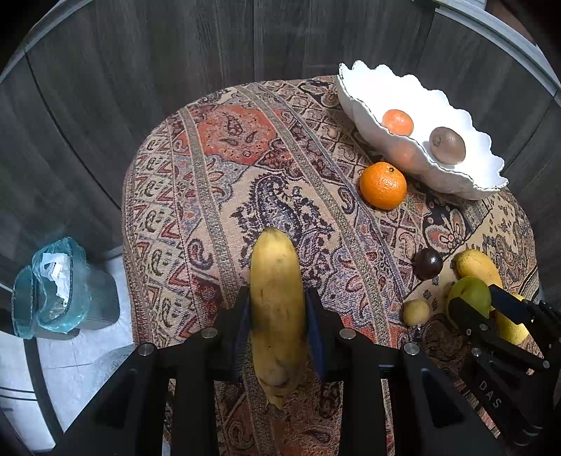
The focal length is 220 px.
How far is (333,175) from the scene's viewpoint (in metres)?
0.212

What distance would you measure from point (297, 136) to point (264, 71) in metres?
0.236

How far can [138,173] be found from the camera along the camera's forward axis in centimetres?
20.1

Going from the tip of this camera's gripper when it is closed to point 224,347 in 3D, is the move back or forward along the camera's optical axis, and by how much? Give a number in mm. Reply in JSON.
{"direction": "back", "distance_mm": 58}

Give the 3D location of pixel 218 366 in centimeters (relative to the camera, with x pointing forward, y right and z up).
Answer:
(6.3, -2.0, -4.5)

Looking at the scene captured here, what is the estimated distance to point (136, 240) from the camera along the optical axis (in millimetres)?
169

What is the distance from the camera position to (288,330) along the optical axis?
98mm

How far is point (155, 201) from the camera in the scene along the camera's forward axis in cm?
18.4

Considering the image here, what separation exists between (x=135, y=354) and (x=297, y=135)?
25.5 centimetres

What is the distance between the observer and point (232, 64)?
11.63 inches

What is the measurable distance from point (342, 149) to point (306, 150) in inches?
1.80

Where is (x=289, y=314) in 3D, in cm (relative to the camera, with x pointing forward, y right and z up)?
(10.0, 0.6, -3.7)

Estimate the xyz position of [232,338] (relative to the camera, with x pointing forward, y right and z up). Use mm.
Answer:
(77, -18, -40)

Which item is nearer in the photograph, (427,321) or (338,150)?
(427,321)

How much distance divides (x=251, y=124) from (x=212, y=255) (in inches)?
6.94

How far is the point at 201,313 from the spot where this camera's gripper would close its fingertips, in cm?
5.9

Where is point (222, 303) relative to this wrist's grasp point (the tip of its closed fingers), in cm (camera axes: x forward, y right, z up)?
(1.6, -4.0, -1.2)

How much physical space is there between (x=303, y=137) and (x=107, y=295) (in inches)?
28.53

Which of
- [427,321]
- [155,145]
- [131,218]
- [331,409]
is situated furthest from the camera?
[155,145]

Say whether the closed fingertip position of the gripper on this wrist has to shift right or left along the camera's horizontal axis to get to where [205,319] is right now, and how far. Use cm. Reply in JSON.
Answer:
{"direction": "left", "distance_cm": 5.1}

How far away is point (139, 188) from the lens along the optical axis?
19.1 centimetres

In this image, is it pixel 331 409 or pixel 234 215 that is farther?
pixel 234 215

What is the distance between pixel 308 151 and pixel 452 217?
0.640ft

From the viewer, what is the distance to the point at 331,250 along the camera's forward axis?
17.2 cm

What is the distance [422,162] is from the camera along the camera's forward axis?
0.159m

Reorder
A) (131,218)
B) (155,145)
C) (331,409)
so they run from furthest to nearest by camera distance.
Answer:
(155,145)
(131,218)
(331,409)
